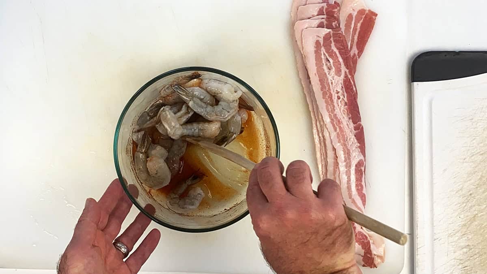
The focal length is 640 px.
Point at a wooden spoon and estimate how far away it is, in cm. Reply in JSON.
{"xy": [348, 210], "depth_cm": 58.4}
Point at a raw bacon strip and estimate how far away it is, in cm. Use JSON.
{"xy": [341, 124], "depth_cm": 76.5}
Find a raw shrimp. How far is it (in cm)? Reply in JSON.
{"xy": [207, 108], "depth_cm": 70.5}
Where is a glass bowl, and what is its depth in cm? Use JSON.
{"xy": [156, 198], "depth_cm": 72.6}
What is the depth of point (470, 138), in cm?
78.8
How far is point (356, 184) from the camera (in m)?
0.76
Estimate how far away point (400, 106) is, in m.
0.78
